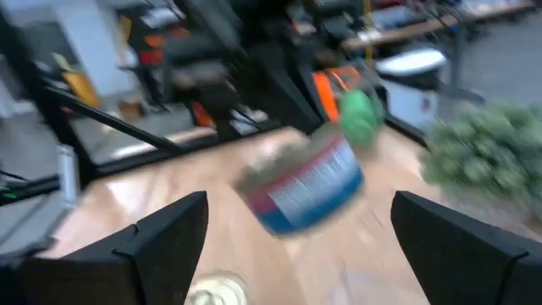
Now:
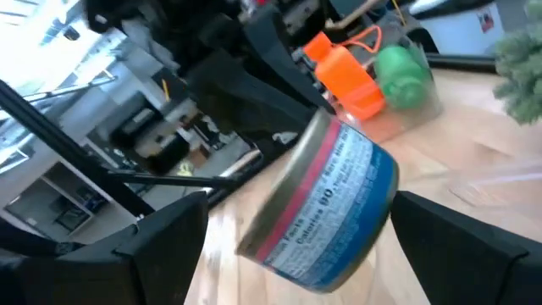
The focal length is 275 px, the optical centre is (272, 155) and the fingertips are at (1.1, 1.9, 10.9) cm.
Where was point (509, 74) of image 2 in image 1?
[431, 149]
